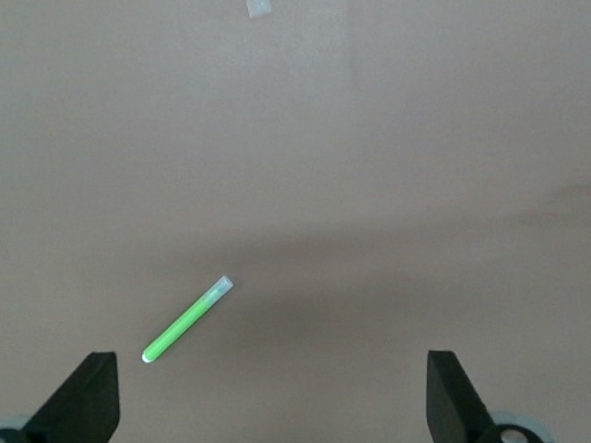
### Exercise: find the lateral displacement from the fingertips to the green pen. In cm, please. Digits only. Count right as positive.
-11.4

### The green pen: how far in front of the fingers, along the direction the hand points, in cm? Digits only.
41.1

